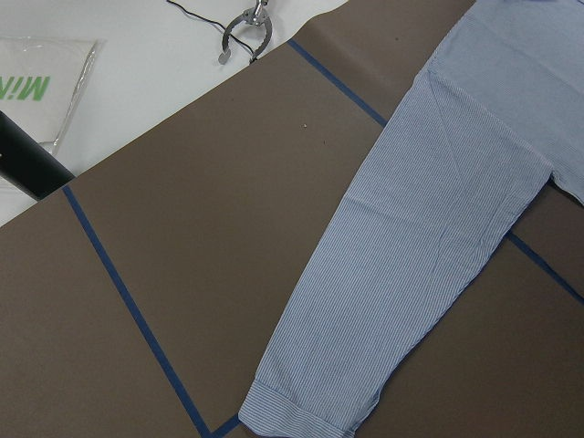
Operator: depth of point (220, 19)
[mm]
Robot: approx. 860 millimetres
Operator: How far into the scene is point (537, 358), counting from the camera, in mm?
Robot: approx. 433 millimetres
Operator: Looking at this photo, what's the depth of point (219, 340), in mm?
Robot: approx. 482 millimetres
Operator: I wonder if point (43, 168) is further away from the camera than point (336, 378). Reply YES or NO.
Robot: YES
